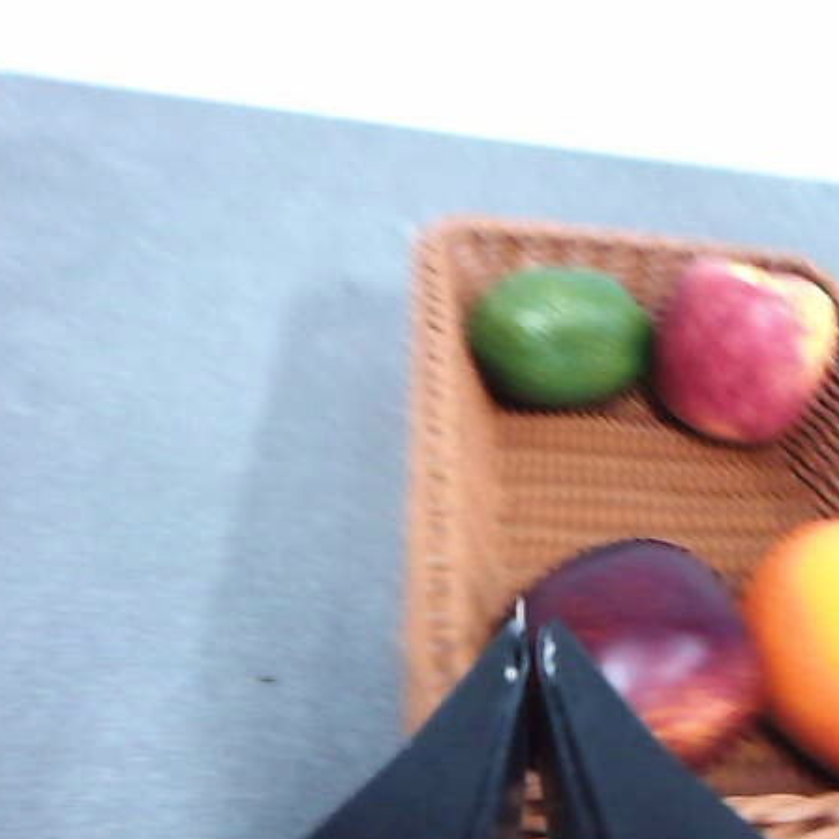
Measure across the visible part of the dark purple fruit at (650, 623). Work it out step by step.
Real span ~ 5.7 cm
Opposite edges: (577, 556), (751, 715)
Span in the image = sqrt((751 - 577)**2 + (715 - 556)**2) = 236 px
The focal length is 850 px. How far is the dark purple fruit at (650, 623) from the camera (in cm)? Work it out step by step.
Depth = focal length * real span / span in the image = 850 * 5.7 / 236 = 20.5 cm
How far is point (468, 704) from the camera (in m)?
0.10
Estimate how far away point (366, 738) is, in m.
0.24
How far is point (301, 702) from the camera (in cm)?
24.9
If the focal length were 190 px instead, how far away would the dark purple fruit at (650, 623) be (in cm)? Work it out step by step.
Depth = focal length * real span / span in the image = 190 * 5.7 / 236 = 4.6 cm
